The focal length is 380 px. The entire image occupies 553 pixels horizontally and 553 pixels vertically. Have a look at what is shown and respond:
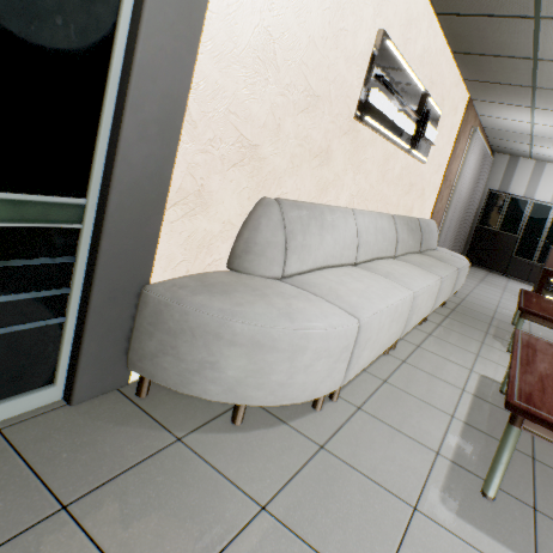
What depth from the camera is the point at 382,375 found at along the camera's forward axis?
2952 millimetres

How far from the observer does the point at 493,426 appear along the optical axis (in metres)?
2.61

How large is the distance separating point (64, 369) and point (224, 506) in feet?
3.15

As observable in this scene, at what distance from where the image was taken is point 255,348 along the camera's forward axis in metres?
1.87

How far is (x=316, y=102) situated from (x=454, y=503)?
8.23 ft

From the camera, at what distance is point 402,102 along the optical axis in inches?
140

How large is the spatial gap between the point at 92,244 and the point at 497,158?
11480 millimetres

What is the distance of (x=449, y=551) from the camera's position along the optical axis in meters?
1.63

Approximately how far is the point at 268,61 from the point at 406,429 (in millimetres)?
2329

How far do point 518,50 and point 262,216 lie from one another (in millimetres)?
3910

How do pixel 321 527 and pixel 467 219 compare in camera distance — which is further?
pixel 467 219

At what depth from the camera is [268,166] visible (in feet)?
8.11

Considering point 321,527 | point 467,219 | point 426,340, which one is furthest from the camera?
point 467,219

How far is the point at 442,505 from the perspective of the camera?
6.08 ft

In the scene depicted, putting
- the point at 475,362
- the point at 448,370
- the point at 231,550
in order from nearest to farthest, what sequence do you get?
the point at 231,550
the point at 448,370
the point at 475,362

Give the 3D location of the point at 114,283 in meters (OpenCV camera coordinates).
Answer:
(-0.74, 0.02, 1.86)

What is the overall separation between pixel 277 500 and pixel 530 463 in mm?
1661

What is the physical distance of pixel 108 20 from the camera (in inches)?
58.0

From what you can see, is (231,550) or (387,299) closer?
(231,550)

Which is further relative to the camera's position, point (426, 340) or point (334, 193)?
point (426, 340)

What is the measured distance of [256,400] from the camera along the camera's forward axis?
197 centimetres

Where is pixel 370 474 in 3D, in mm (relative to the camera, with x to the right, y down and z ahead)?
(467, 956, 1945)

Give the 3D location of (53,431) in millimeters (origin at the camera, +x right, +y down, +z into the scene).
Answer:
(-930, 640, 1794)
